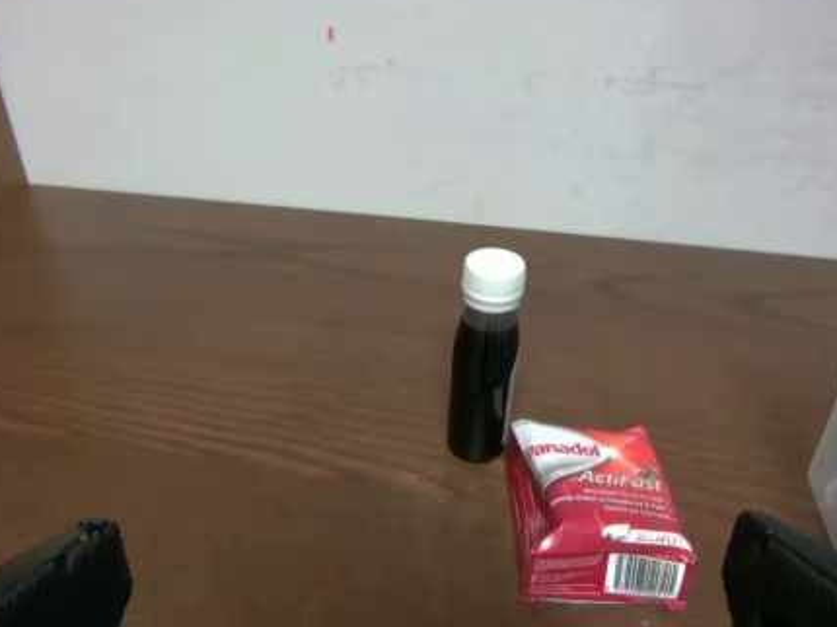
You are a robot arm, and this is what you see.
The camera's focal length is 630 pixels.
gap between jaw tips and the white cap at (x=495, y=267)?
21.7 centimetres.

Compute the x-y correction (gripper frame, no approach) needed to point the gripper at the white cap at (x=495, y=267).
Right 4.0 centimetres, down 3.5 centimetres.

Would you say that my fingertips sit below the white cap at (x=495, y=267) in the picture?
Yes.

